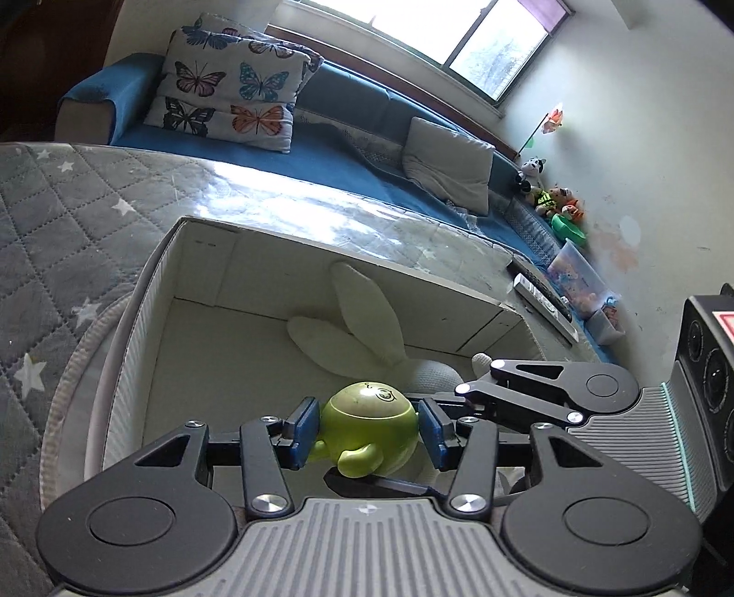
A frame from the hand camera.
[request] Give me the range from the camera to the blue sofa seen at 344,156.
[reply] 143.2 centimeters
[request] What's the depth of the white plush rabbit seen at 367,331 in this frame?
[reply] 21.8 centimeters
[request] Is the camera closer to the round lime-green toy seen at 372,423 than to the surface at 205,374? Answer yes or no.
[reply] yes
[request] Say which is more distant from the camera: the surface at 301,92 or the surface at 203,315.
[reply] the surface at 301,92
[request] How far away does the surface at 561,199 sit from the point where this was shot?
[reply] 190.0 centimeters
